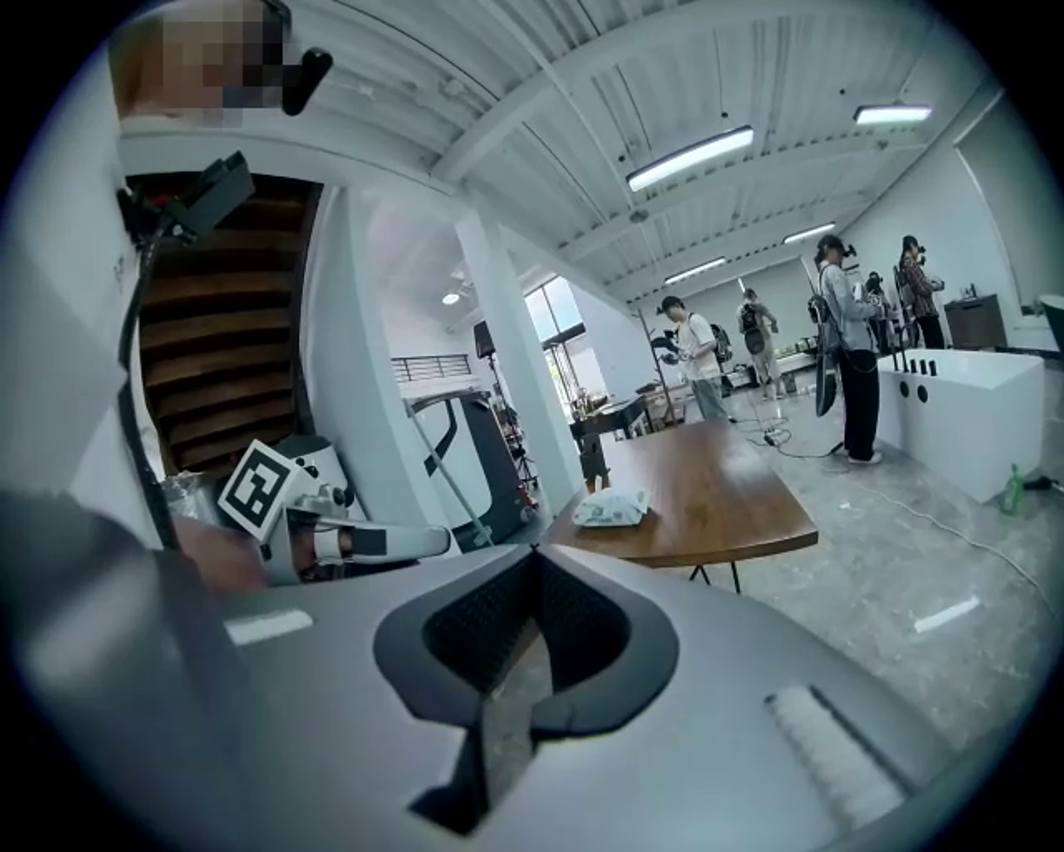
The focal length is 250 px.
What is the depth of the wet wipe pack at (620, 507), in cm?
59.7
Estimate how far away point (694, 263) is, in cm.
334.4
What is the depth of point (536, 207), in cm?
194.3
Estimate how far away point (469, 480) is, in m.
1.506
